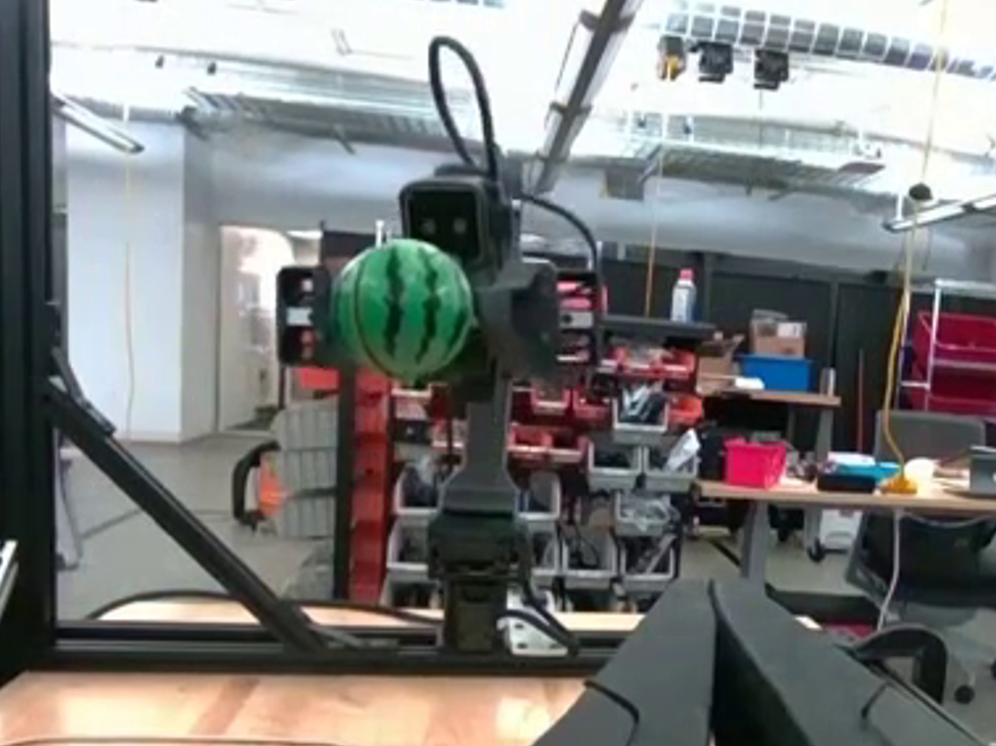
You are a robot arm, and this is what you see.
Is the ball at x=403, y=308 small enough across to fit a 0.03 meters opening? No
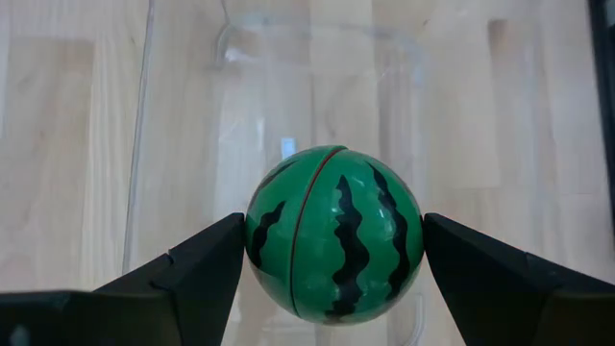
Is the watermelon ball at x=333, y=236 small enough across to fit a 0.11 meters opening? Yes
